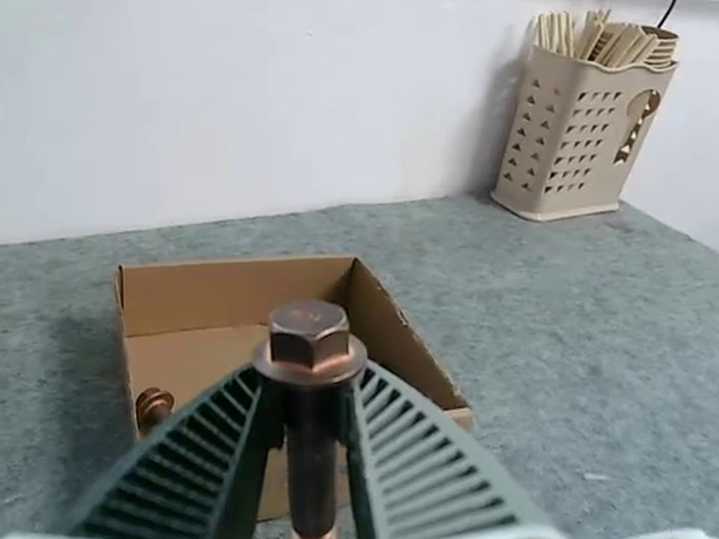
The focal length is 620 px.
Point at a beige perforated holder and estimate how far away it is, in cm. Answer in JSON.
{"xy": [580, 125], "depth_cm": 58.1}
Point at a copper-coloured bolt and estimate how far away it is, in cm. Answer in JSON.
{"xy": [308, 336], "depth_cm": 11.7}
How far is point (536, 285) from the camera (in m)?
0.517
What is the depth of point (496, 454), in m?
0.344
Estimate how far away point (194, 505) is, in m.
0.092
